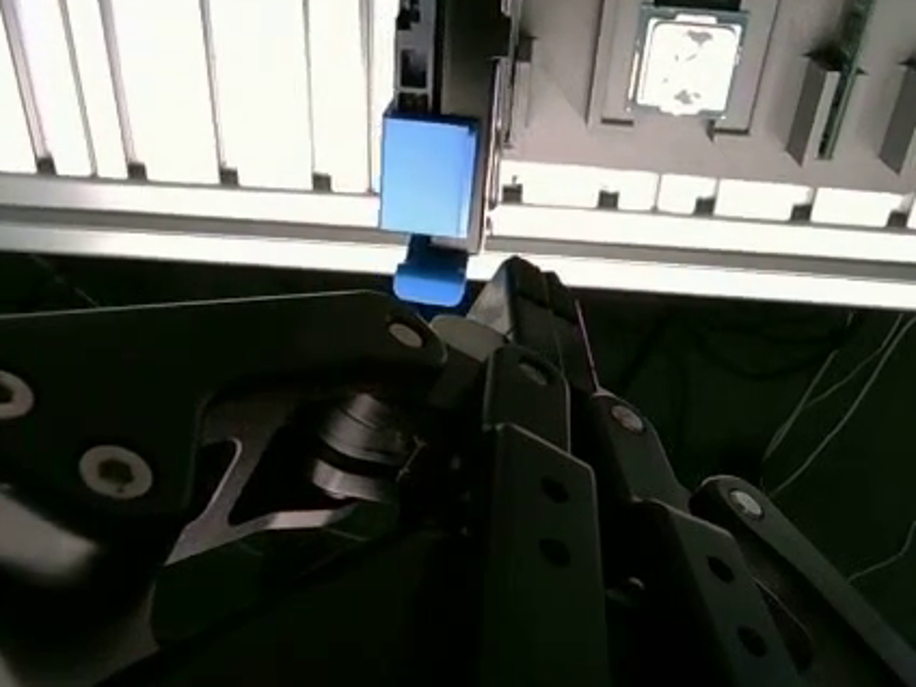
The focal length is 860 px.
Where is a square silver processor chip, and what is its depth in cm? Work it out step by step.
Position in the image: (690, 48)
Edge pixels: (680, 116), (694, 11)
Size in the image = √((694 - 680)² + (116 - 11)²) = 106 px
Real size ≈ 3.6 cm
Distance = focal length × real size / size in the image = 860 × 3.6 / 106 = 29.2 cm
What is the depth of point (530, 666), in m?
0.070
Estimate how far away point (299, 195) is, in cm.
36.3
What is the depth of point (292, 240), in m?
0.374
